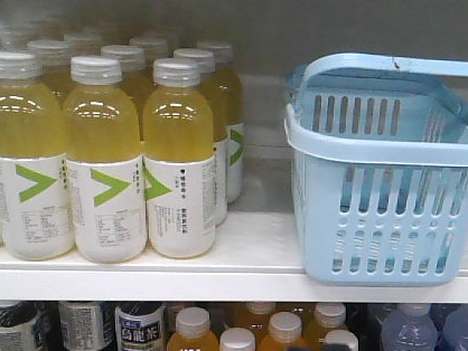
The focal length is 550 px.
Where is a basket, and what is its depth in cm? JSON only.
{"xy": [396, 155], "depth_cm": 44.0}
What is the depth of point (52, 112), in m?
0.475
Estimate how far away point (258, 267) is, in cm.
55.0
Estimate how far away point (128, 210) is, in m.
0.508
